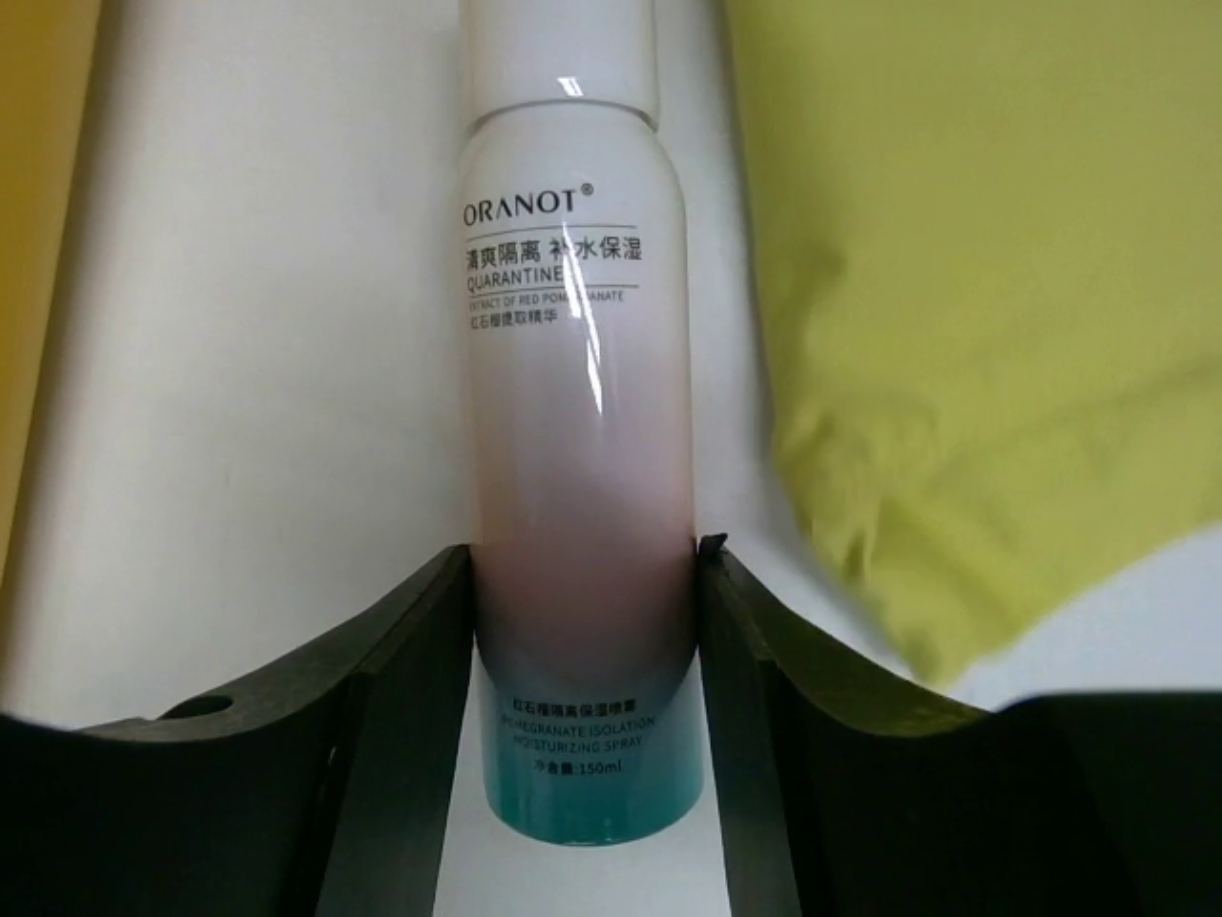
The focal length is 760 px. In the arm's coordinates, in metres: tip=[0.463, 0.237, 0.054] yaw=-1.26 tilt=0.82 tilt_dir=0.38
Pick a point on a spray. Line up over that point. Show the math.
Spray: pixel (573, 440)
Going straight down, the gripper lands at: (588, 561)
Error right in the image ≈ 0.001 m
Error up in the image ≈ 0.025 m
Image right, in the arm's axes = (cos(yaw), sin(yaw)) = (cos(-1.26), sin(-1.26)) = (0.306, -0.952)
Image up, in the arm's axes = (-sin(yaw), cos(yaw)) = (0.952, 0.306)
Move = error right · image right + error up · image up = 0.001 · (0.306, -0.952) + 0.025 · (0.952, 0.306) = (0.024, 0.007) m
Goal = tip + move = (0.463, 0.237) + (0.024, 0.007) = (0.487, 0.244) m
Distance to move = √(0.024² + 0.007²) = 0.025 m
Lined up to begin with (within 0.02 m)? 0.025 ≥ 0.02, so no
